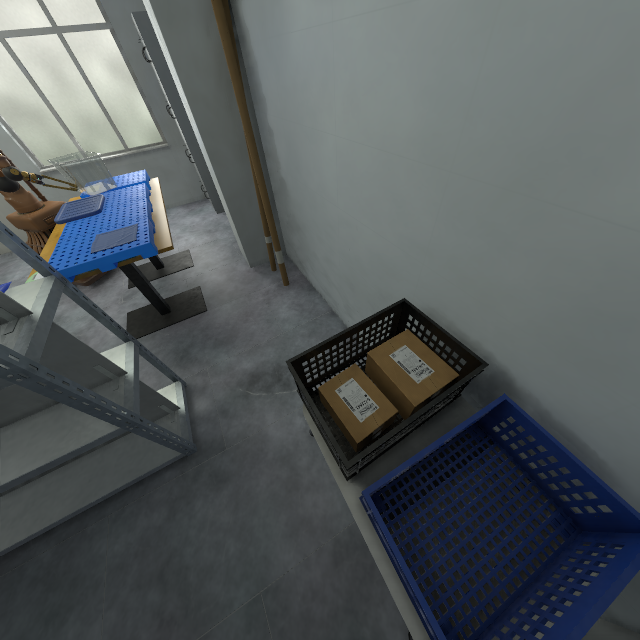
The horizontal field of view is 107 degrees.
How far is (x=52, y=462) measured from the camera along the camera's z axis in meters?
0.88

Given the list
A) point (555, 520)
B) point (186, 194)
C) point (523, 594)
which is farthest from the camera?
point (186, 194)

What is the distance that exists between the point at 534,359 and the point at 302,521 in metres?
1.17

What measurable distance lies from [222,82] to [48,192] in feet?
10.59

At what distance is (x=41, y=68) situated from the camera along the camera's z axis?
2487 millimetres

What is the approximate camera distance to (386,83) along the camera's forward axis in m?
0.69

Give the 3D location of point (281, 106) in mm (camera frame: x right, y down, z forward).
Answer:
(-215, -1190, 1306)

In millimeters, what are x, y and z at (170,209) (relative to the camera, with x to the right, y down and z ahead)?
(-2353, -1739, 3689)

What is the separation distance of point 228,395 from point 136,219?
4.398ft

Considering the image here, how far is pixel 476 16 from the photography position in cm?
46.1

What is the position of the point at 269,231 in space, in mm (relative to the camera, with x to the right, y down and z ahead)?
(-460, -805, 2133)

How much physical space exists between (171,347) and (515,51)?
2222 mm

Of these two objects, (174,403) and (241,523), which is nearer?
(241,523)

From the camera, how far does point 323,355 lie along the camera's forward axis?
0.87 meters

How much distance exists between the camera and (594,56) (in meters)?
0.36

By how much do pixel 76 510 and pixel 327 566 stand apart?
125.3cm

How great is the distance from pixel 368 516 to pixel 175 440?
1.00m

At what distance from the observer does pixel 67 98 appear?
105.57 inches

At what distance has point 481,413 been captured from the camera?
65.9 centimetres

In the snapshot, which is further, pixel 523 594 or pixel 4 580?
pixel 4 580

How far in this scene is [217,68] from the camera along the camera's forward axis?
1462mm

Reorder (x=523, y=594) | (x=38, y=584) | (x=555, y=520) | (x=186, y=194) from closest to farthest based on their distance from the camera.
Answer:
(x=523, y=594), (x=555, y=520), (x=38, y=584), (x=186, y=194)

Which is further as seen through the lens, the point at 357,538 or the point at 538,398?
the point at 357,538
